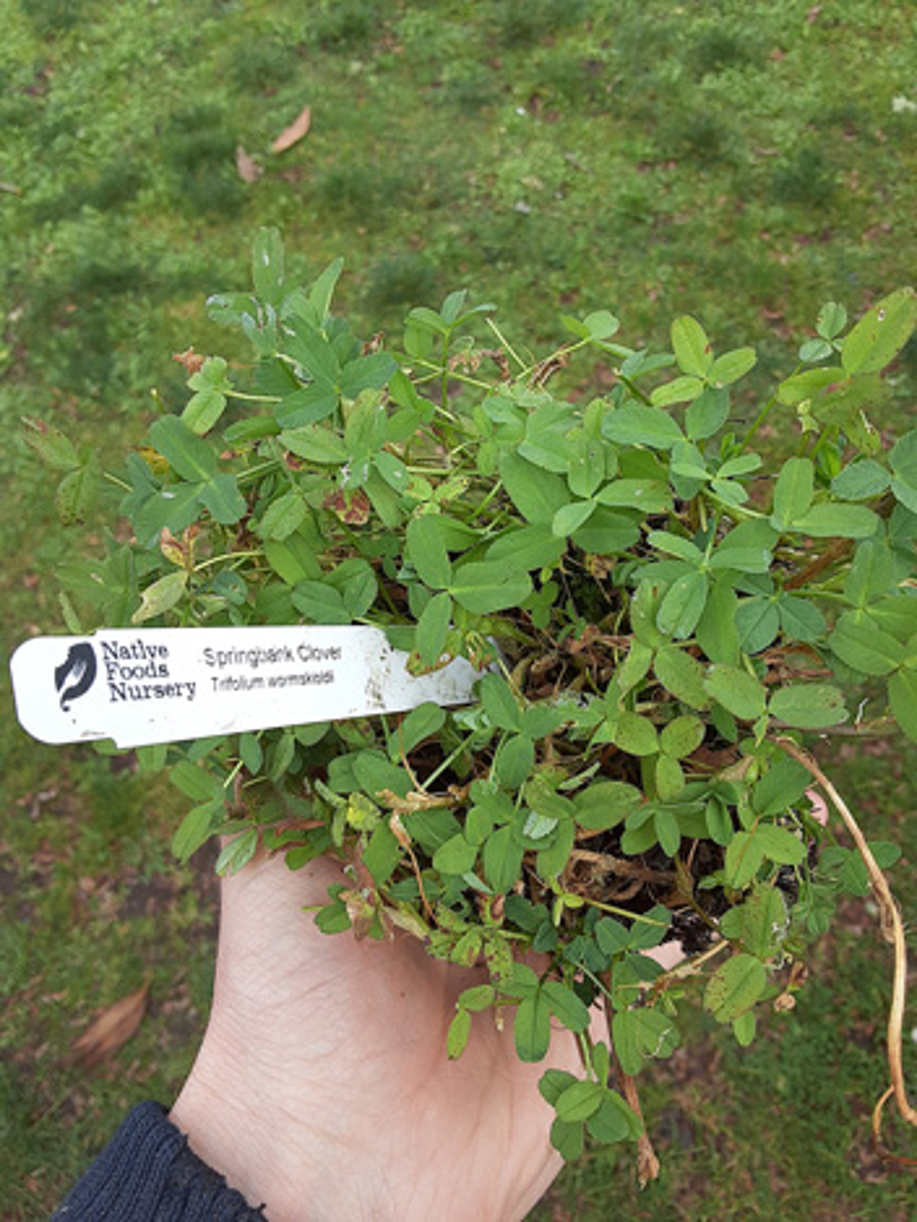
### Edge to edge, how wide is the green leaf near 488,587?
12 mm or so.

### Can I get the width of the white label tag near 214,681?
23 mm, roughly.

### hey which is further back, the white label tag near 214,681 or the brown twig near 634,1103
The brown twig, it's more distant.

